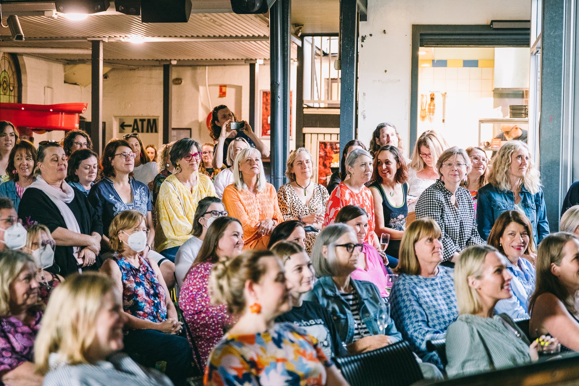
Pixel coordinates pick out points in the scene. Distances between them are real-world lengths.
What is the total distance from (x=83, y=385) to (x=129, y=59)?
13.2 m

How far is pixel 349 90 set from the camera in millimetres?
6184

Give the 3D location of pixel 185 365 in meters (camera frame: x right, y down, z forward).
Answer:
(-0.54, 0.89, 3.15)

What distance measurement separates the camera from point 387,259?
14.0ft

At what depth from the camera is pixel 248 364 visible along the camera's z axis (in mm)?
1912

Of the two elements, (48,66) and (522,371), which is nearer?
(522,371)

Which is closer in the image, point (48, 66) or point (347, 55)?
point (347, 55)

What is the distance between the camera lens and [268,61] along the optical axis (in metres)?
14.6

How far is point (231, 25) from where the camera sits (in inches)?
395

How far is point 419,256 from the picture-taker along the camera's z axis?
3.25m

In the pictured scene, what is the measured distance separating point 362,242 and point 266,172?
13.6ft

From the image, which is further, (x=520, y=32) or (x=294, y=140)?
(x=294, y=140)

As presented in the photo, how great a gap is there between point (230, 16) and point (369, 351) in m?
7.61

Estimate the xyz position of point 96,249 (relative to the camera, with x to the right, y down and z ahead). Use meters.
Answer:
(-1.30, 0.38, 4.10)

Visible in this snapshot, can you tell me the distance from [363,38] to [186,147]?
3.50m

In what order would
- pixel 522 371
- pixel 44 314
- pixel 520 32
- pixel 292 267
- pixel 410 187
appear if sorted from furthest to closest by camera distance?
pixel 520 32 → pixel 410 187 → pixel 292 267 → pixel 44 314 → pixel 522 371

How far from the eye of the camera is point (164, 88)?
586 inches

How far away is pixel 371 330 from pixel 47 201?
2.29 metres

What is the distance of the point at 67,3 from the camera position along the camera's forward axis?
7173 mm

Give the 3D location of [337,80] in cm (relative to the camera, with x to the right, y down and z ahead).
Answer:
(81, -191, 1027)

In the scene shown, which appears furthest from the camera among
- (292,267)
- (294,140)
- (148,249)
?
(294,140)

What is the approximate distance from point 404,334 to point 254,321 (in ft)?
4.22

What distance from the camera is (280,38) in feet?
20.2
